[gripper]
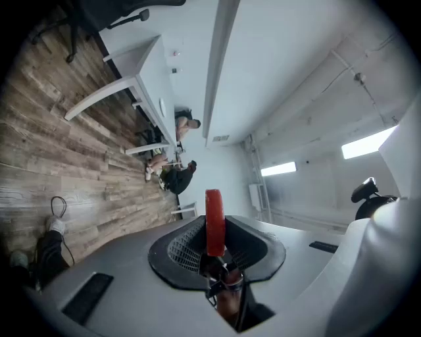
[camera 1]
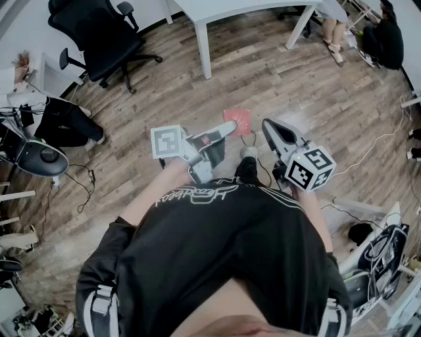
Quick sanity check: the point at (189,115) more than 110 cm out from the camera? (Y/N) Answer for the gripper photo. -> Y
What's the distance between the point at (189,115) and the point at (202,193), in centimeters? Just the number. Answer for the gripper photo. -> 265
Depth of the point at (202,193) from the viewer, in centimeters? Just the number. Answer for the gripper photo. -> 355
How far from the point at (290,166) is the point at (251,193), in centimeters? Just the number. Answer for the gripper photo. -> 214
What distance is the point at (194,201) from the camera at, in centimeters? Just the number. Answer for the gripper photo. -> 346
